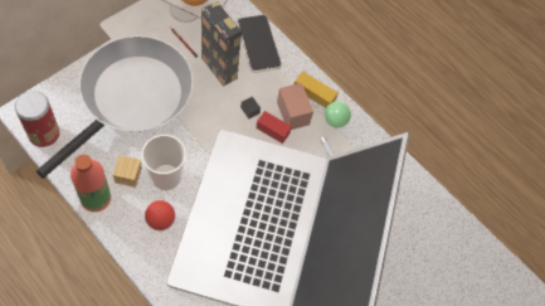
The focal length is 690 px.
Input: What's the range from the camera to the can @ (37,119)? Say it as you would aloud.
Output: one hundred thirty-one centimetres
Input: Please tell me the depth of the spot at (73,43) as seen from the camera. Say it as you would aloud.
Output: one hundred eighty-six centimetres
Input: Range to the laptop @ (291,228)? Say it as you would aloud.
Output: one hundred thirty-six centimetres
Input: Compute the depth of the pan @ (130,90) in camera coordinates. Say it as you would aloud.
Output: one hundred forty-eight centimetres
